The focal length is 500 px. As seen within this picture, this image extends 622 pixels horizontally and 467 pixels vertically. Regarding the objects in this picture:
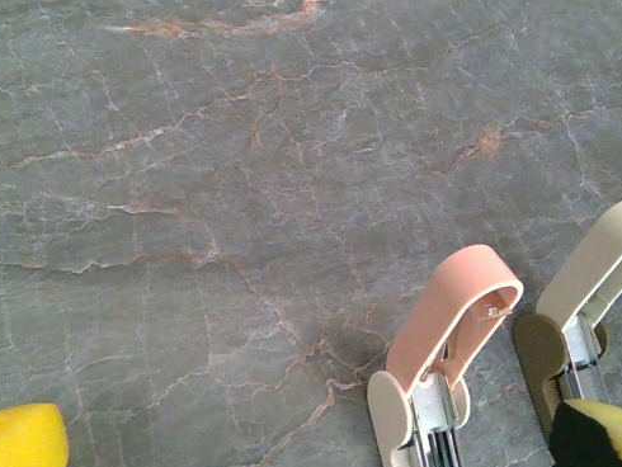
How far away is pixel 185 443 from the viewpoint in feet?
0.524

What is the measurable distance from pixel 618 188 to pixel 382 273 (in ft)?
0.547

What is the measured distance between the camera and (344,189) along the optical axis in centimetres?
21.6

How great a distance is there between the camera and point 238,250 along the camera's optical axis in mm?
189

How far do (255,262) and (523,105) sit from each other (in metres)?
0.182

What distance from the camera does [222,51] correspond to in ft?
0.713

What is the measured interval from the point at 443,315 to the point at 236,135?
0.112m

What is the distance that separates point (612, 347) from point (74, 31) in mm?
278

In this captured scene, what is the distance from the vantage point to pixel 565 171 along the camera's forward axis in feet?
0.891

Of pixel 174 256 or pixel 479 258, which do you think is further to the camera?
pixel 174 256

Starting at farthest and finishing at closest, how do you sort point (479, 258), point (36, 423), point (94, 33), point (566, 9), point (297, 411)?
point (566, 9), point (94, 33), point (297, 411), point (479, 258), point (36, 423)

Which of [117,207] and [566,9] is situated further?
[566,9]

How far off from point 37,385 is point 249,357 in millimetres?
68

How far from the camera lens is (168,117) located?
19.7 cm

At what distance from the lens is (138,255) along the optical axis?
0.175 m

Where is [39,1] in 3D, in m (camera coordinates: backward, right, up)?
(-0.194, -0.107, 0.091)

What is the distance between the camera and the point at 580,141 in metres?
0.285

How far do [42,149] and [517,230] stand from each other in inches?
8.24

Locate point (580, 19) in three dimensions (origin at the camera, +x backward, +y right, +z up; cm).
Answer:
(-32.7, 17.5, 13.8)

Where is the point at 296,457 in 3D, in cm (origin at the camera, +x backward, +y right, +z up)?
(-17.1, -0.5, -7.8)

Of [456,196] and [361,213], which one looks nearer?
[361,213]

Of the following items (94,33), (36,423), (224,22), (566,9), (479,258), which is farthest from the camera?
(566,9)

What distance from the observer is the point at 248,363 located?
0.577ft
